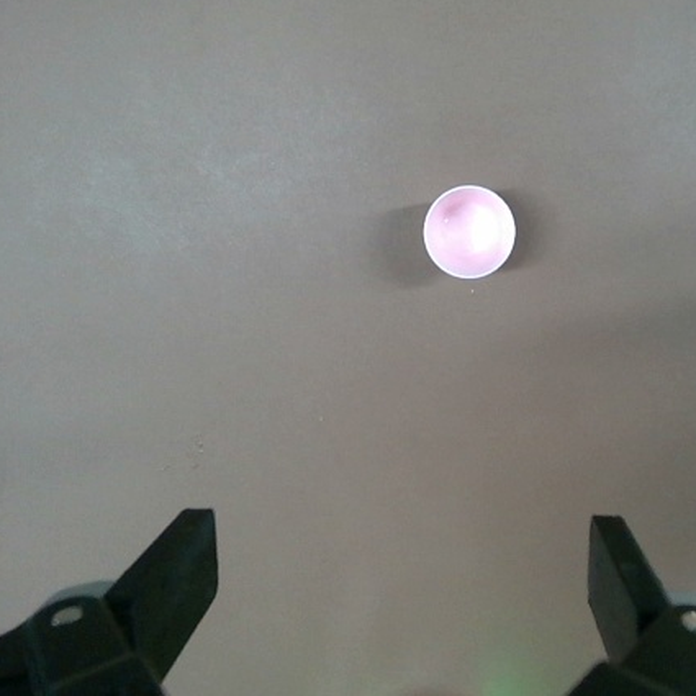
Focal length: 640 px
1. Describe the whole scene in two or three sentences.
A small round pinkish object with a pale rim, resembling a cup seen from above, sits on a plain greyish-brown surface. Soft shadows fall on either side of it. Two dark gripper fingers reach in from the bottom corners of the photo.
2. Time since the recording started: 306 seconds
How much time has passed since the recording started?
306 seconds
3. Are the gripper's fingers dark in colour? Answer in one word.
Yes
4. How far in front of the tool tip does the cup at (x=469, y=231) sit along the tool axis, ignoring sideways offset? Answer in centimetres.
42.8 cm
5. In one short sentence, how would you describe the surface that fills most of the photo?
It is a mostly plain, matte greyish-brown surface with a few tiny specks.
